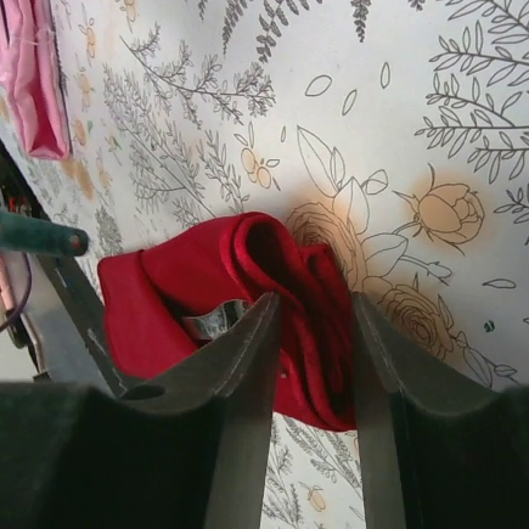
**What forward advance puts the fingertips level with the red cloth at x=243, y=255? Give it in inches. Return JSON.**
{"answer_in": 0.6}

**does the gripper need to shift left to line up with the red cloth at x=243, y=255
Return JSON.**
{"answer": true}

